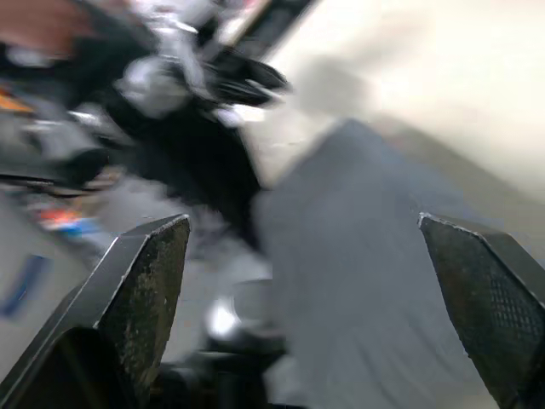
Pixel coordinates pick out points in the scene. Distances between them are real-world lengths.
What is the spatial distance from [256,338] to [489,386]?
322 millimetres

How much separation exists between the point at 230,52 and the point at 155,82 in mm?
84

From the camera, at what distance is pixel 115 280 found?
61 mm

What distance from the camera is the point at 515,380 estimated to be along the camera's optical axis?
6.2cm

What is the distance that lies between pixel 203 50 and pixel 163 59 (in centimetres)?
4.3

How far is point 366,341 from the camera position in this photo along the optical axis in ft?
0.657

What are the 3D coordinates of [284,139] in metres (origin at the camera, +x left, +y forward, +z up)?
(-0.016, 0.466, 0.089)

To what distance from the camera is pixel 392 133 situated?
291 millimetres

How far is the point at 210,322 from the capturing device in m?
0.403

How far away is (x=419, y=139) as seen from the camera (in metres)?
0.261

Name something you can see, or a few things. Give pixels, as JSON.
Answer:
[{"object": "grey lid", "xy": [358, 255]}]

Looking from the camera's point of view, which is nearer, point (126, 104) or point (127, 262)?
point (127, 262)

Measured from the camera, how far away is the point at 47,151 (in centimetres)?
31.7

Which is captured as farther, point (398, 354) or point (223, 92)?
point (223, 92)

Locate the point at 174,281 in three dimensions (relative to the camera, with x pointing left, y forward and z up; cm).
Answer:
(2.5, 8.4, -2.0)

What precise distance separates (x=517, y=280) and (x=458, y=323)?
0.084 ft

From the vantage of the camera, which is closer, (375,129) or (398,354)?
(398,354)

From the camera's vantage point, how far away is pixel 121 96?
38.5cm
